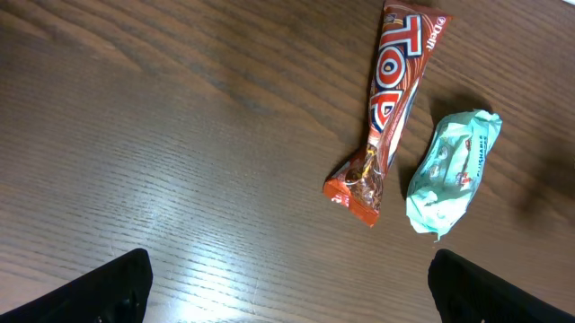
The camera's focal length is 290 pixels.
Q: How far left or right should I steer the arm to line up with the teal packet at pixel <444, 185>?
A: 0.129 m right
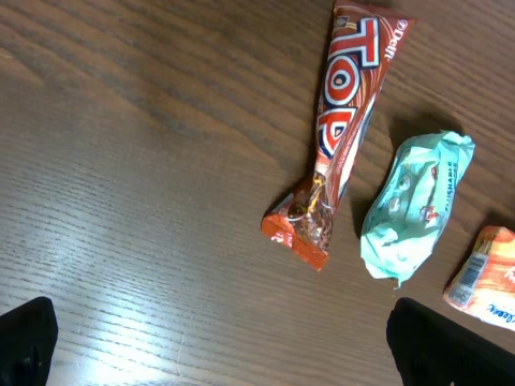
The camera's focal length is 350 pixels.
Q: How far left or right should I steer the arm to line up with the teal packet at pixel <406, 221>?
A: 0.129 m right
